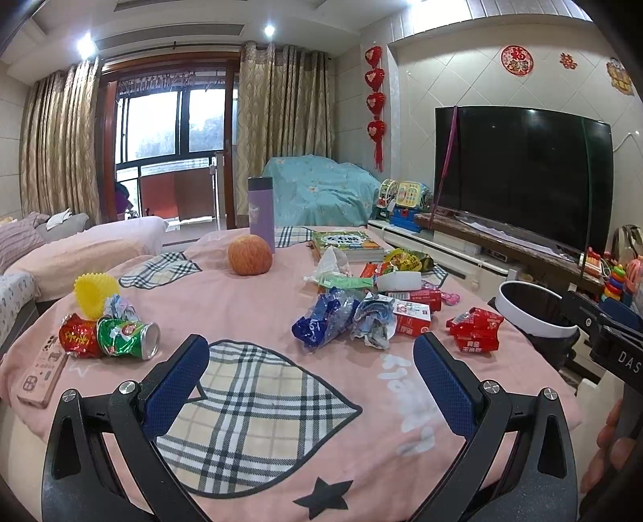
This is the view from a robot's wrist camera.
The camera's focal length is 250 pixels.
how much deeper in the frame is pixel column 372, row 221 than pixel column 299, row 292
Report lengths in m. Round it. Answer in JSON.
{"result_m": 1.3}
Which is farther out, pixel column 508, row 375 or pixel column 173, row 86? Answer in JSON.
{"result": "pixel column 173, row 86"}
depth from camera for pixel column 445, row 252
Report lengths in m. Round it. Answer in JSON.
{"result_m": 1.2}
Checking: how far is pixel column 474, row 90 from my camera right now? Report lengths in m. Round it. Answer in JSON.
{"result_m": 1.0}
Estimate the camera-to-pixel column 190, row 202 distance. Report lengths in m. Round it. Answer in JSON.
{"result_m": 2.9}
